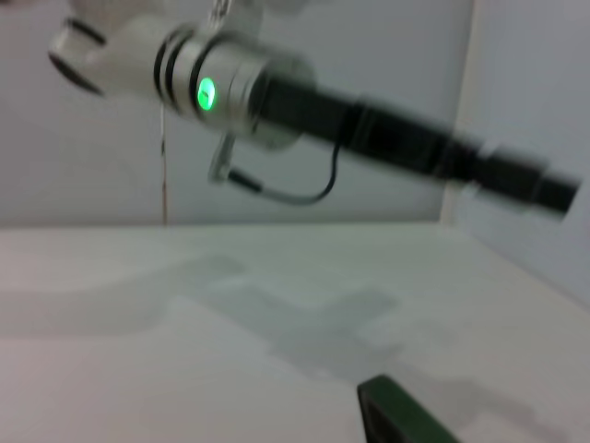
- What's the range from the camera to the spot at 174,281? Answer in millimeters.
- ~539 mm
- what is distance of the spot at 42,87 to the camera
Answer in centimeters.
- ~60.0 cm
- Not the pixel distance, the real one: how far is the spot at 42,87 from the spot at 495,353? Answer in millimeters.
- ~519 mm
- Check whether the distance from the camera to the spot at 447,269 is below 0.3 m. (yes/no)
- no
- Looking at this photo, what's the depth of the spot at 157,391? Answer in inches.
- ~15.0 in
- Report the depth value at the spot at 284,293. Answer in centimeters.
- ~53.0 cm
